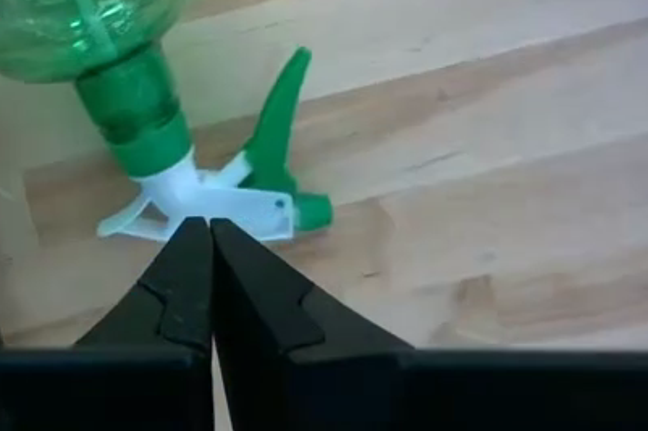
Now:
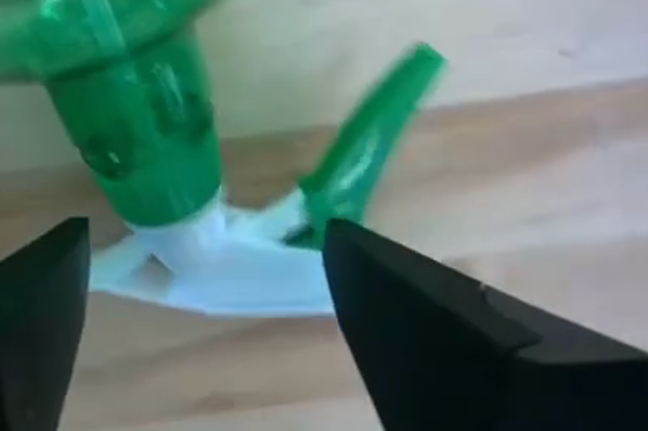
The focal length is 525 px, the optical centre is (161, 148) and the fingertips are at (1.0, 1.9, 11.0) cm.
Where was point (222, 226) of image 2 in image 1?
[195, 179]
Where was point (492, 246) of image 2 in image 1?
[393, 186]
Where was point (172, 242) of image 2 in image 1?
[162, 190]
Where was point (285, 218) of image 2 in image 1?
[236, 171]
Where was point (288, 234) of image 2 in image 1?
[239, 181]
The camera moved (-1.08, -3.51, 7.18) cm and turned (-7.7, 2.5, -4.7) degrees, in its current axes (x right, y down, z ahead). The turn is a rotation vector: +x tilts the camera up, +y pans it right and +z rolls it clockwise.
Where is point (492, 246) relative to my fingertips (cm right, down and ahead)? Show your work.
In image 1: (393, 186)
Lens distortion: small
Without the rotation = (393, 186) rotated by (7.7, -2.5, 4.7) degrees = (365, 133)
Parallax in x = 365 - 492 = -127 px
Pixels from centre = 365 - 161 = 204 px
Depth = (focal length * move right - pixels from centre * move ahead) / parallax = (525 * (-1.08) - 204 * 7.18) / (-127) = (-567 - 1464.72) / (-127) = -2031.72 / (-127) = 16.0 cm
Right of the camera = (x - centre x) * depth / focal length = (492 - 161) * 16.0 / 525 = 10.1 cm
Down from the camera = (y - centre y) * depth / focal length = (246 - 148) * 16.0 / 525 = 3.0 cm
Offset = (right, down, depth) - fingertips = (10.1, 3.0, 16.0) - (1.0, 1.9, 11.0) = (9.1, 1.1, 5.0) cm
Is that point where the fingertips would close? no
